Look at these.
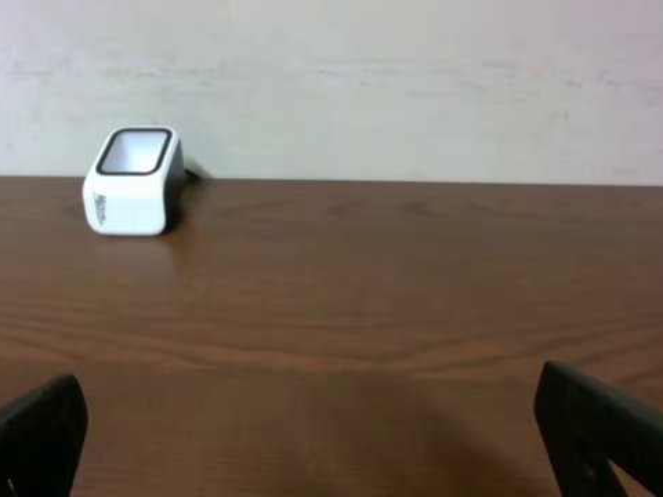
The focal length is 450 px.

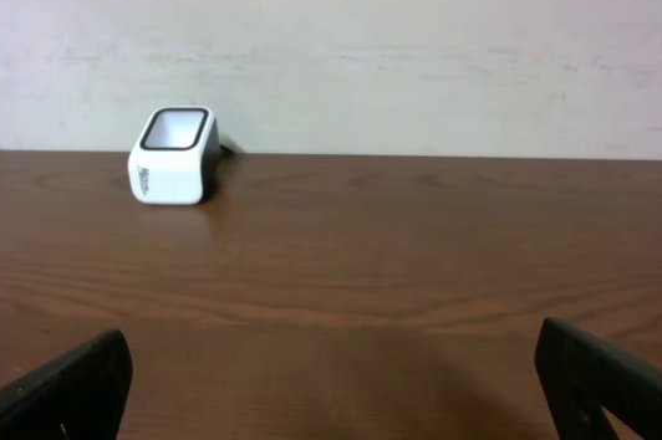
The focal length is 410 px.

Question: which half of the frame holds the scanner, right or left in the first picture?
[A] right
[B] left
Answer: B

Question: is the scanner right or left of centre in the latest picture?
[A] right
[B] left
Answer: B

